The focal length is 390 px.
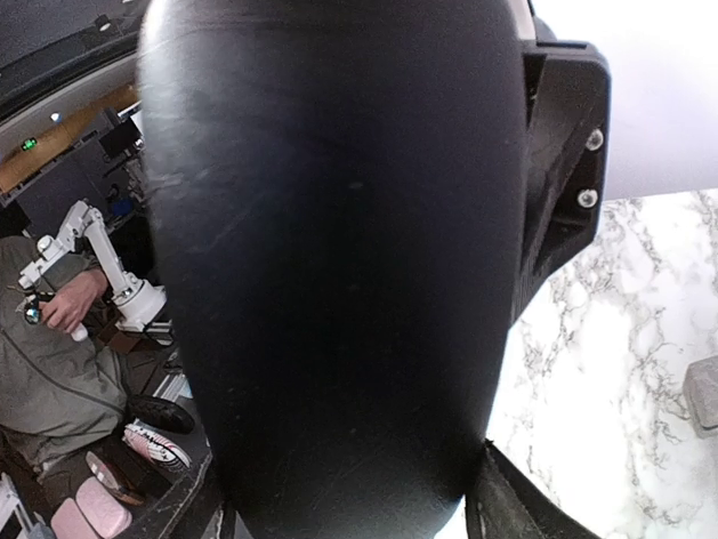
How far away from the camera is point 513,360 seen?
1.379ft

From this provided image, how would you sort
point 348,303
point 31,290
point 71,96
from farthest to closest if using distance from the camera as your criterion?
point 71,96 > point 31,290 > point 348,303

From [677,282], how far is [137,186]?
3.464m

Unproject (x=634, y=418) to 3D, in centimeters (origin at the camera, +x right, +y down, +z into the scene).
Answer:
(26.5, 14.3, 29.7)

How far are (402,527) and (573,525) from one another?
1.77 inches

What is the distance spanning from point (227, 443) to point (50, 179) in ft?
11.197

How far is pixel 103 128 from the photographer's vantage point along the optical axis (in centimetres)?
281.6

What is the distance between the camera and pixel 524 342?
0.432 m

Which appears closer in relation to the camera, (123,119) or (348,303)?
(348,303)

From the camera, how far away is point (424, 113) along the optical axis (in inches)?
2.14

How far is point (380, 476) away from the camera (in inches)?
2.96

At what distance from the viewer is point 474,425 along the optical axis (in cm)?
7.9

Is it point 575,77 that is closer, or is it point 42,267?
point 575,77

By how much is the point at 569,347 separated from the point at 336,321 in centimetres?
42.0

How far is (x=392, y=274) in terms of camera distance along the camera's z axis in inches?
2.39

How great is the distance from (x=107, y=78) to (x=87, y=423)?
17.428 feet

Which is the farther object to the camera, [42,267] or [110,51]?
[110,51]

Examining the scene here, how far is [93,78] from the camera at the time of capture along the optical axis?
3.987 metres

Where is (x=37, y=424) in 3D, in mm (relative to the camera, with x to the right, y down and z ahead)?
(-757, 370, 663)

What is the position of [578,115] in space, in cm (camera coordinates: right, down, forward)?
(5.7, -3.9, 8.6)

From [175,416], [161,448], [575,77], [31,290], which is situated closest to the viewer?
[575,77]

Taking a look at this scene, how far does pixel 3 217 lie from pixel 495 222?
3.268 meters

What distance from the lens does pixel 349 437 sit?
0.070 meters
